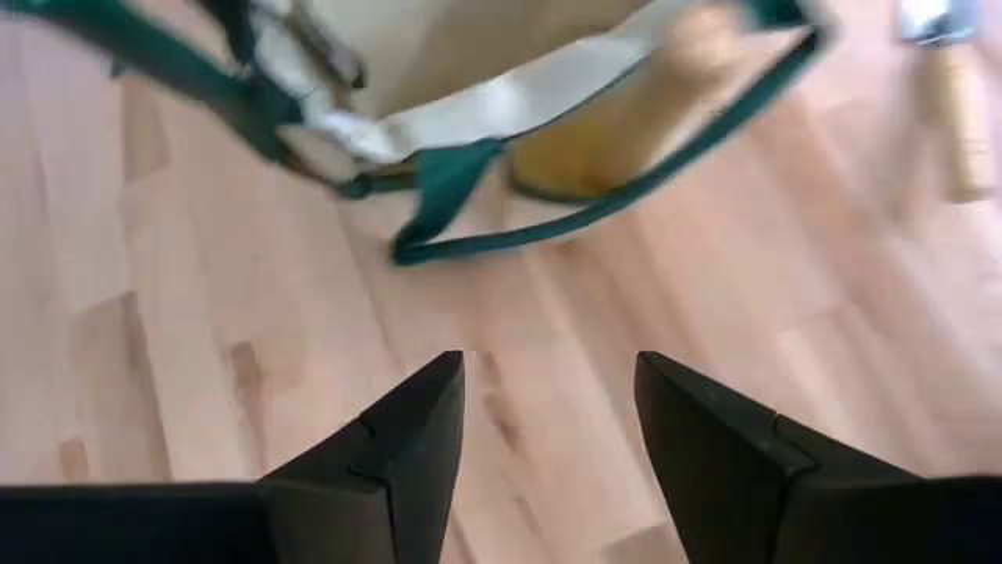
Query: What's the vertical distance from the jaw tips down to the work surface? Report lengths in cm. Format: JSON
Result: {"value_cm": 15}
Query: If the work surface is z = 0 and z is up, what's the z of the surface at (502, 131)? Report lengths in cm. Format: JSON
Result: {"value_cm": 13}
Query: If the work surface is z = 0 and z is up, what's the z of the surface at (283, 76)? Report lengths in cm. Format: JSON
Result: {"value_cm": 14}
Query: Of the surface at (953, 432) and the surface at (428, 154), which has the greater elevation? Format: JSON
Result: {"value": "surface at (428, 154)"}
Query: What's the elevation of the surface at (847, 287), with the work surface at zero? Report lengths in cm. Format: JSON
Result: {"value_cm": 0}
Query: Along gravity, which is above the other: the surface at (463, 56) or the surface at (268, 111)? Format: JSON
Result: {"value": "surface at (268, 111)"}
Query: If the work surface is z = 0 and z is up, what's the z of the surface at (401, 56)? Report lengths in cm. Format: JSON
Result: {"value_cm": 6}
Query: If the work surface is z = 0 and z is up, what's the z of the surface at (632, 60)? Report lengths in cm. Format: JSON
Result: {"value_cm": 13}
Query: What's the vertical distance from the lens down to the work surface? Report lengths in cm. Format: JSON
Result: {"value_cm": 26}
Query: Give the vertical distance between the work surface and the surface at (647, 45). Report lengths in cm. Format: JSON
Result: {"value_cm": 13}
